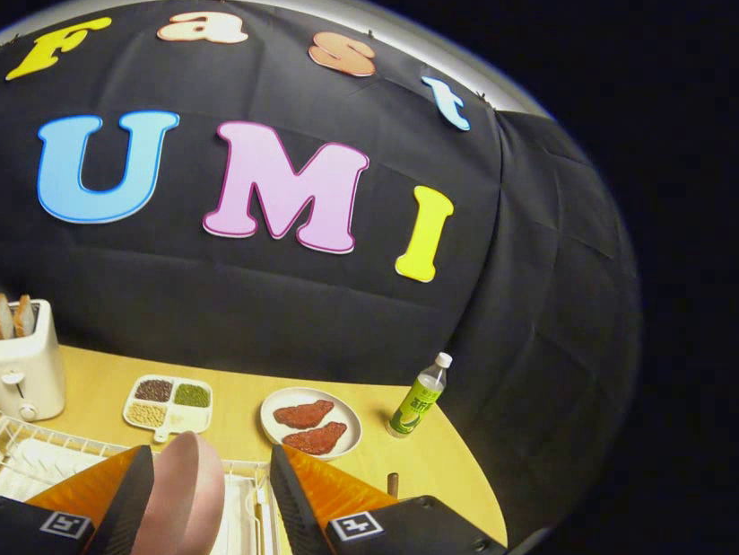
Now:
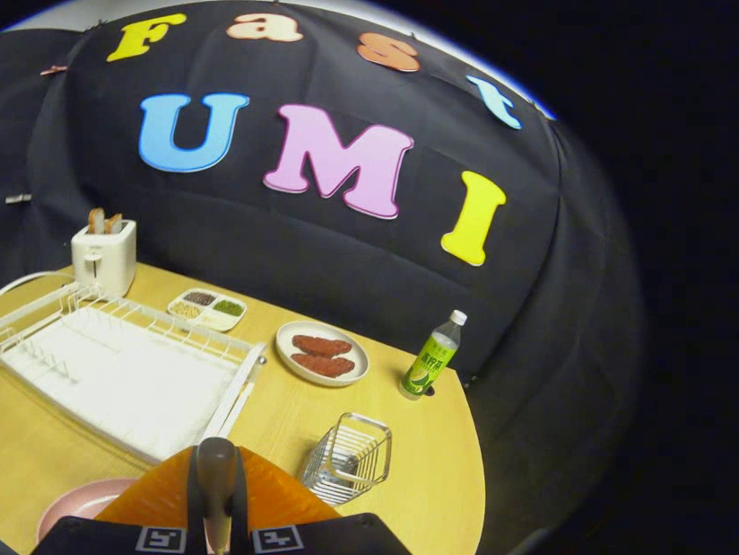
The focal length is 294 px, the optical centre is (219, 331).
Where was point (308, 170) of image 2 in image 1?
[256, 206]
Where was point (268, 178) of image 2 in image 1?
[209, 221]
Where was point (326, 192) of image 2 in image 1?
[277, 232]
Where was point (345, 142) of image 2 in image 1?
[297, 167]
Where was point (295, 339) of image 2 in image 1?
[278, 416]
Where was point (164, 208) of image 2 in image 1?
[79, 274]
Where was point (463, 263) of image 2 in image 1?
[415, 282]
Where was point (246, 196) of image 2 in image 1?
[182, 247]
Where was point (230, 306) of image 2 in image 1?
[192, 392]
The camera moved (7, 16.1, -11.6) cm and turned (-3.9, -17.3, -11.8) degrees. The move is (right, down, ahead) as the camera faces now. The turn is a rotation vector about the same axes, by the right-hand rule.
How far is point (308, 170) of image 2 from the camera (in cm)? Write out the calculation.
Match in image 1: (256, 206)
Lens distortion: too large to triangulate
Depth by eye: about 58.3 cm
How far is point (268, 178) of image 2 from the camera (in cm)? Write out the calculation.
Match in image 1: (209, 221)
Lens distortion: too large to triangulate
Depth by eye: about 62.4 cm
